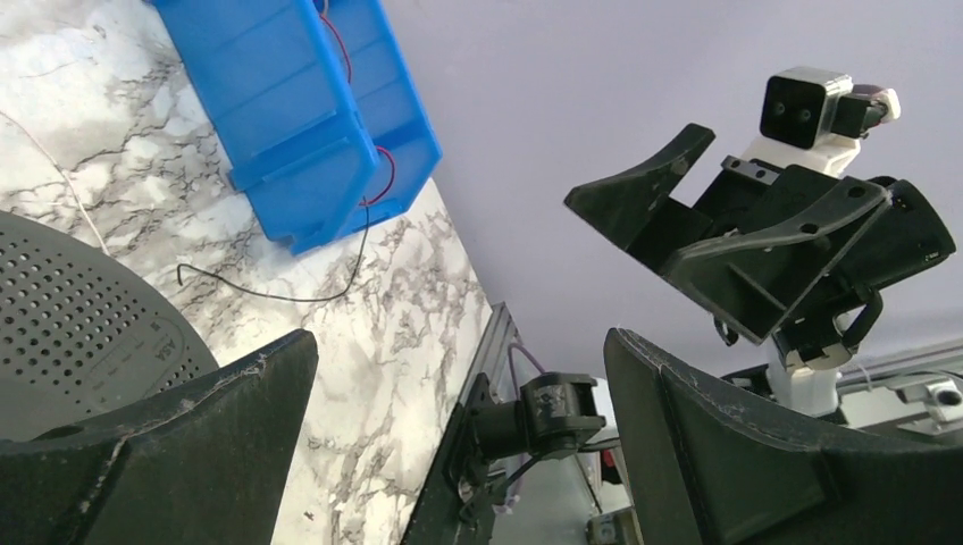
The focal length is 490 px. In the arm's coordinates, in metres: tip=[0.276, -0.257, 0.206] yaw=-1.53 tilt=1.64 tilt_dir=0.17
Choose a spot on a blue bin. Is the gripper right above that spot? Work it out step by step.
Blue bin: pixel (309, 127)
Where the gripper would land: (58, 481)
Offset right in the picture ≈ -0.025 m, ignoring height (the point only appears right of the landing spot because of the viewpoint)
Offset up in the picture ≈ 0.208 m
Picture right, in the arm's axes = (cos(yaw), sin(yaw)) = (cos(-1.53), sin(-1.53)) = (0.041, -0.999)
Picture up, in the arm's axes = (-sin(yaw), cos(yaw)) = (0.999, 0.041)
Move = offset right · picture right + offset up · picture up = -0.025 · (0.041, -0.999) + 0.208 · (0.999, 0.041) = (0.207, 0.034) m
New position = tip + move = (0.276, -0.257) + (0.207, 0.034) = (0.483, -0.223) m
Length of the move = √(0.207² + 0.034²) = 0.210 m
Lined up (within 0.02 m)? 0.210 ≥ 0.02, so no
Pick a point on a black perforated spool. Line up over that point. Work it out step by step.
Black perforated spool: pixel (101, 345)
Where the gripper would land: (58, 481)
Offset right in the picture ≈ -0.040 m, ignoring height (the point only appears right of the landing spot because of the viewpoint)
Offset up in the picture ≈ 0.017 m
Picture right, in the arm's axes = (cos(yaw), sin(yaw)) = (cos(-1.53), sin(-1.53)) = (0.041, -0.999)
Picture up, in the arm's axes = (-sin(yaw), cos(yaw)) = (0.999, 0.041)
Move = offset right · picture right + offset up · picture up = -0.040 · (0.041, -0.999) + 0.017 · (0.999, 0.041) = (0.015, 0.041) m
New position = tip + move = (0.276, -0.257) + (0.015, 0.041) = (0.291, -0.216) m
Length of the move = √(0.015² + 0.041²) = 0.044 m
Lined up before moving (within 0.02 m)? 0.044 ≥ 0.02, so no
